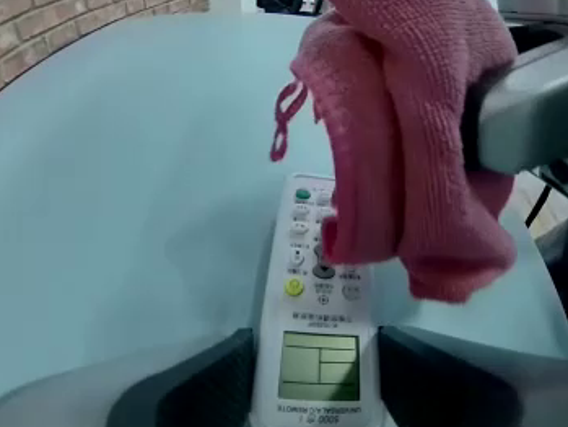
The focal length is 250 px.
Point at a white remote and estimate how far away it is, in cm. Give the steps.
Pixel: (311, 287)
Edges: (260, 307), (371, 313)
Apparent size = √((371 − 260)² + (313 − 307)²) = 111 px
Physical size ≈ 3.6 cm
Depth = focal length × physical size ÷ apparent size = 250 × 3.6 ÷ 111 = 8.1 cm
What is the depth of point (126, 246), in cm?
12.1
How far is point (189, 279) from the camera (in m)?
0.117
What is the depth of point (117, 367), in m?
0.084
